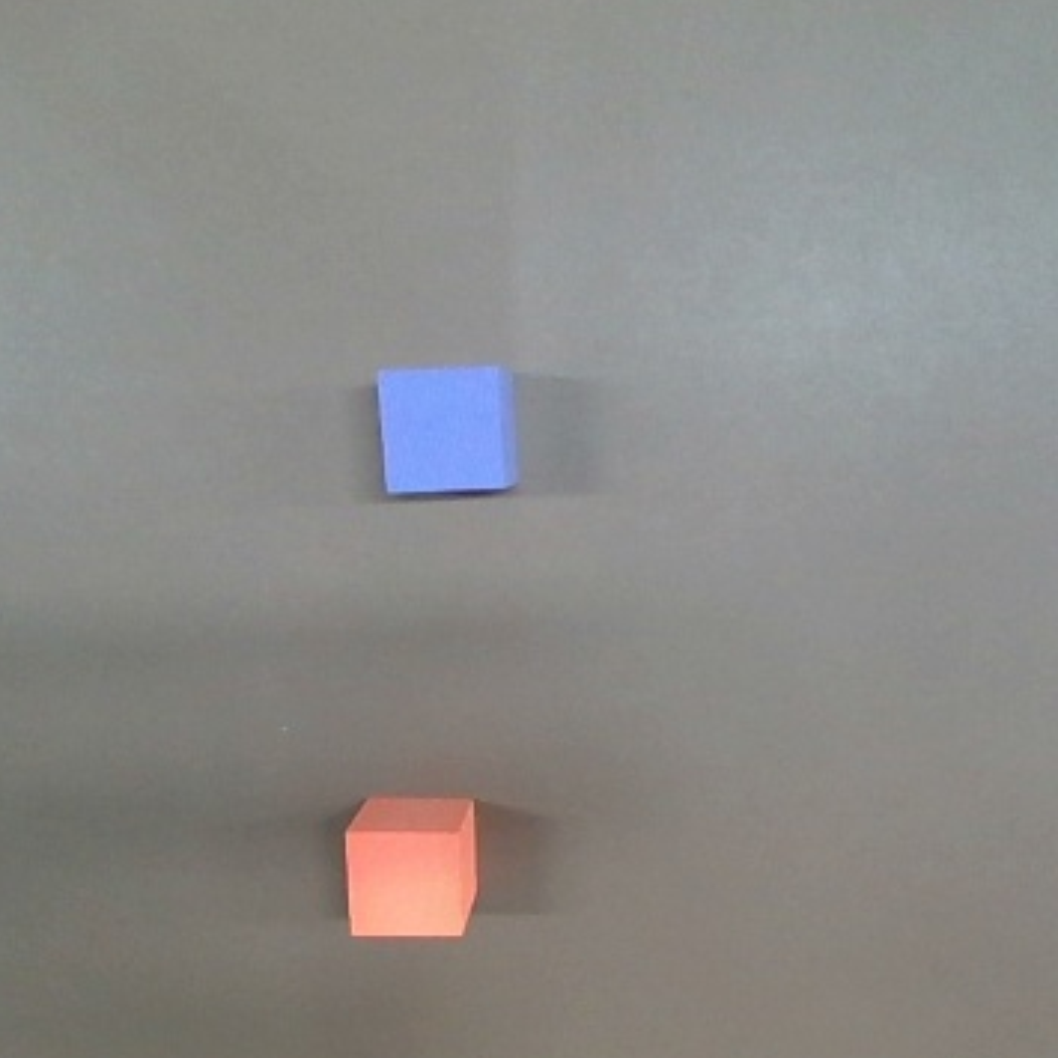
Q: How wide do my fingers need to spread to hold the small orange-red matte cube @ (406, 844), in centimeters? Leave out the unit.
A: 7
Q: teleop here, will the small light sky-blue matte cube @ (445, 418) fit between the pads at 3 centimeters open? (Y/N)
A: N
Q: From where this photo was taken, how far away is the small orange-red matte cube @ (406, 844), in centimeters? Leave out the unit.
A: 62
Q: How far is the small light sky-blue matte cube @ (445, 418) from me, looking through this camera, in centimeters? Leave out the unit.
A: 58
